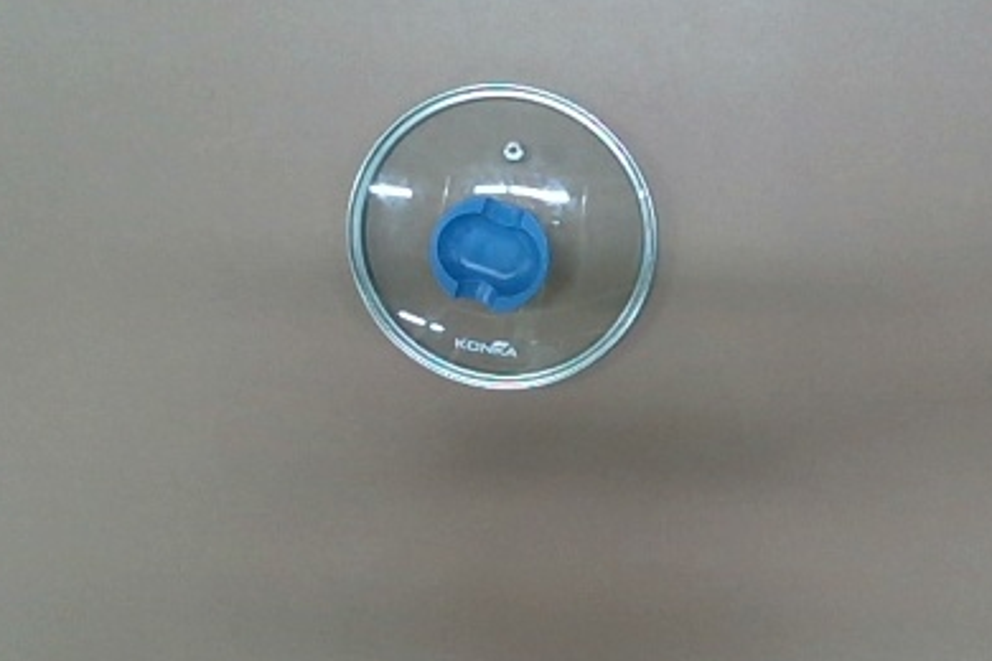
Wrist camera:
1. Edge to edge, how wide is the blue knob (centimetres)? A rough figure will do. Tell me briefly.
6 cm, roughly.
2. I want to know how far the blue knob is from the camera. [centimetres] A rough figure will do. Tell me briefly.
Maybe 51 cm.
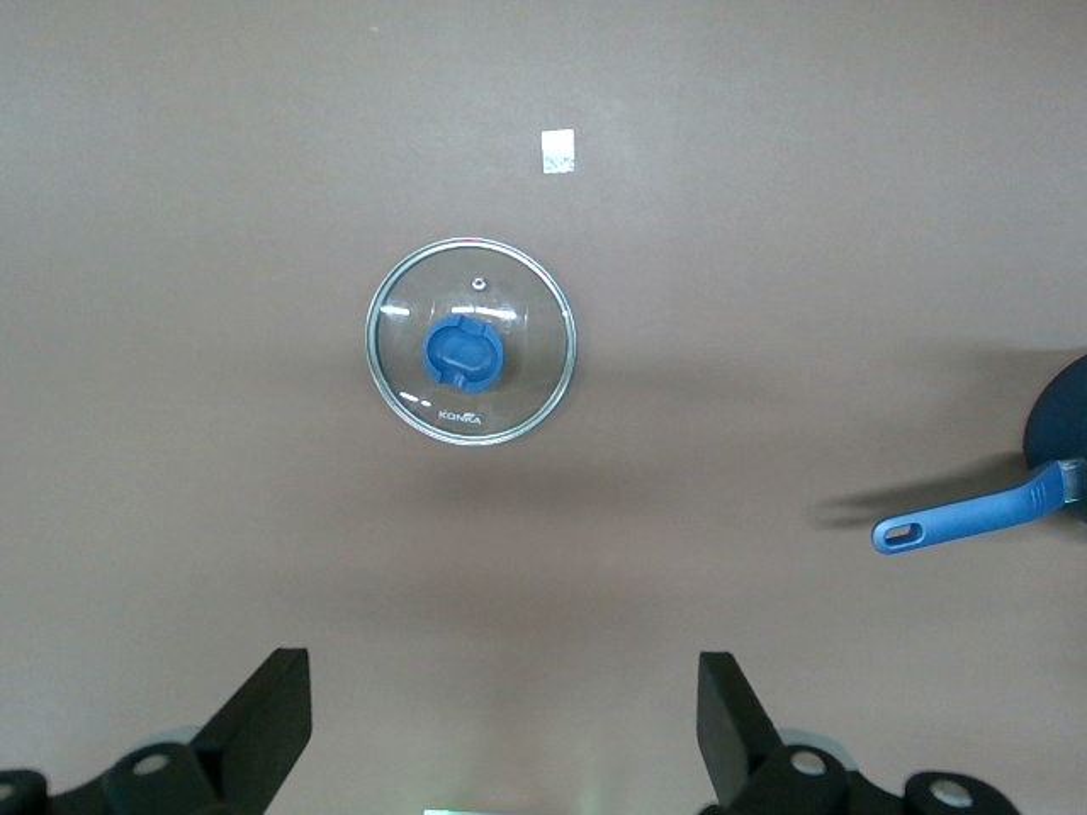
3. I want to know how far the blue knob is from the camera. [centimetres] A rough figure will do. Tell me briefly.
Maybe 50 cm.
